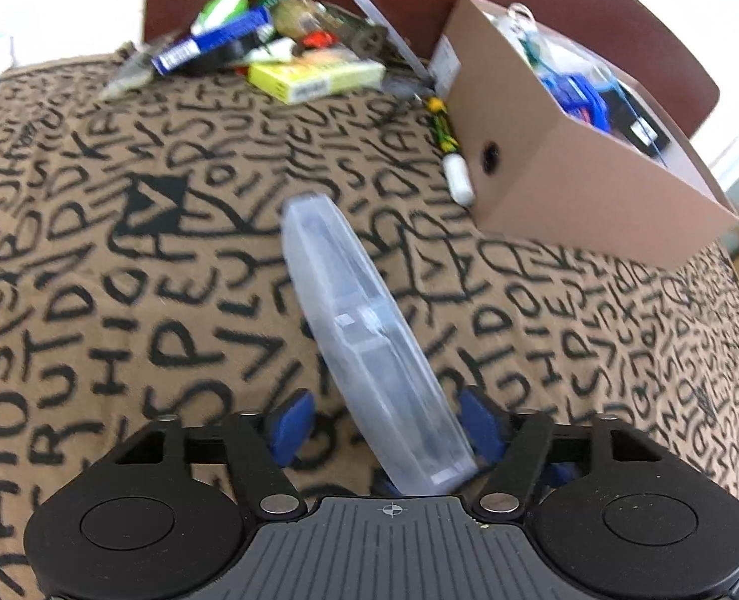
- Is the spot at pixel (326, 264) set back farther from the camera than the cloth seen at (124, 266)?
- No.
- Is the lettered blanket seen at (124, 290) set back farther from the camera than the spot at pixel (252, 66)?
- No.
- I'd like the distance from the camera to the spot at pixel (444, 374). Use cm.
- 19.7 centimeters.
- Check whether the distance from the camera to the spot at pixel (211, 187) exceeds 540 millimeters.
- No.
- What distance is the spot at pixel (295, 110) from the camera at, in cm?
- 28.2 centimeters.
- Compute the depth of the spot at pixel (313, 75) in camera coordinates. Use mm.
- 287 millimeters.
